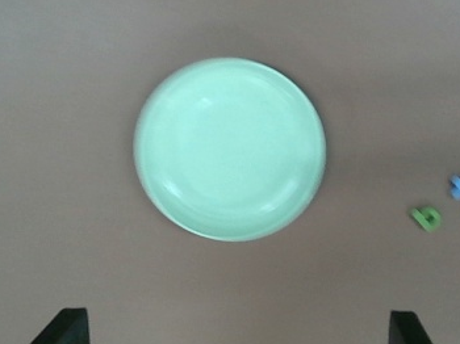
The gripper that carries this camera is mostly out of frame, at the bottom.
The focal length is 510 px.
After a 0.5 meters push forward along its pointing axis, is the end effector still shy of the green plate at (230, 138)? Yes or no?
No.
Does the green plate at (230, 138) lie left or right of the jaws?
It's left for the green plate at (230, 138).
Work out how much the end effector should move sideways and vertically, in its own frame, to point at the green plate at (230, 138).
It's 0.035 meters to the left and 0.036 meters up.
